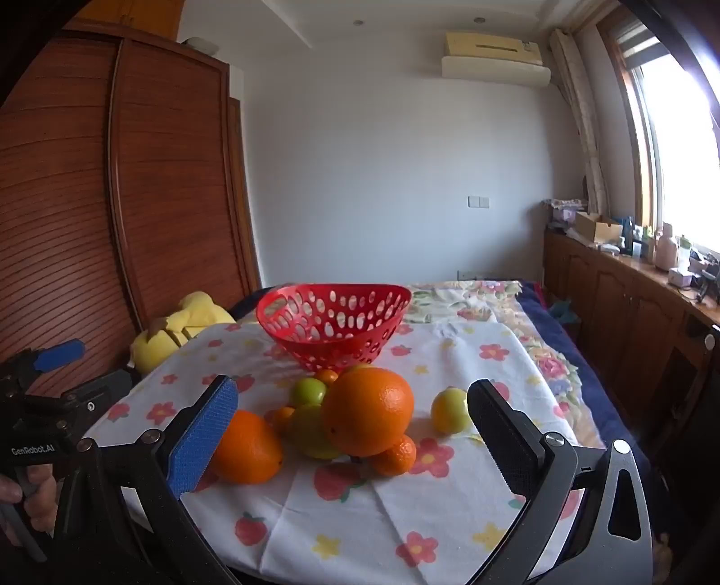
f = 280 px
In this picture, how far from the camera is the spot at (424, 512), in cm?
~18.7 cm
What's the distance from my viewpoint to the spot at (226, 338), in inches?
~21.5 in
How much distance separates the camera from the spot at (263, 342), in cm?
~52.3 cm
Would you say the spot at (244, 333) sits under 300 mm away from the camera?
Nope
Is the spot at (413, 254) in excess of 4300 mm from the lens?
Nope
